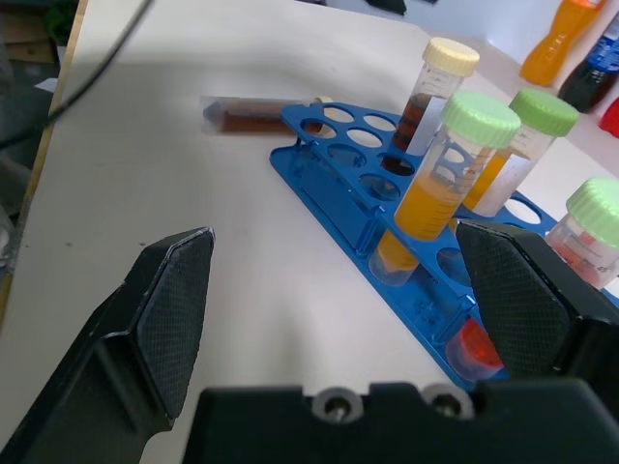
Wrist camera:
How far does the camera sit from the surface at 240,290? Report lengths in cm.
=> around 20.6 centimetres
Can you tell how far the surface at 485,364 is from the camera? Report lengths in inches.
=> around 7.7 inches
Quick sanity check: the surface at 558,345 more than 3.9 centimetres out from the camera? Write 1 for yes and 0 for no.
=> 1
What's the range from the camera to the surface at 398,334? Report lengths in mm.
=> around 215 millimetres
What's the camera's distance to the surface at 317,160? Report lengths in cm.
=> around 25.5 centimetres
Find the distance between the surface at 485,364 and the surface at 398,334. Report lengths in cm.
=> around 4.5 centimetres
